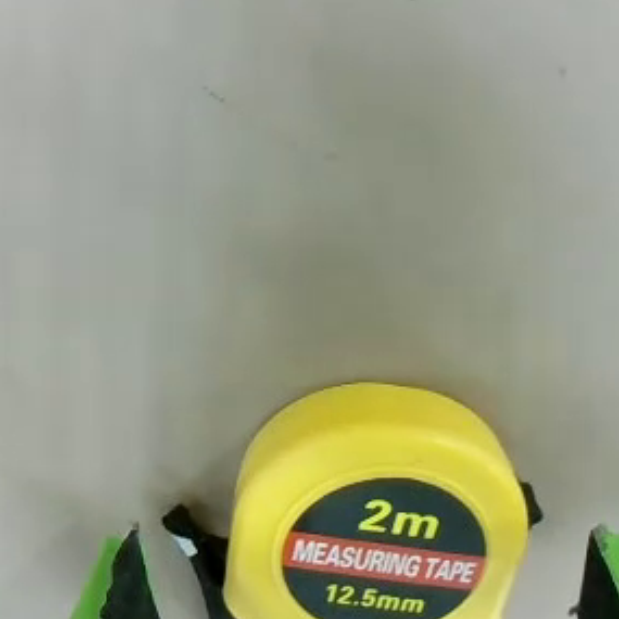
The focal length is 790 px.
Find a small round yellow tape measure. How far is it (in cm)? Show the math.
Position in the image: (381, 509)
Edge pixels: (235, 501), (523, 540)
Apparent size = sqrt((523 - 235)^2 + (540 - 501)^2) = 291 px
Real size ≈ 5.5 cm
Distance = focal length * real size / apparent size = 790 * 5.5 / 291 = 14.9 cm
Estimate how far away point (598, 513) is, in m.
0.171
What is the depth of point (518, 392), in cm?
15.8
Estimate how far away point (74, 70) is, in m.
0.130
